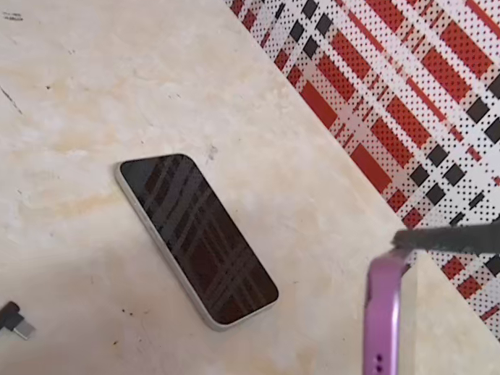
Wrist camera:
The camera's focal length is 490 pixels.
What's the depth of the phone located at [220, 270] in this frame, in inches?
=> Its depth is about 14.7 in.
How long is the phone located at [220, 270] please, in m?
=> Looks like 0.149 m.
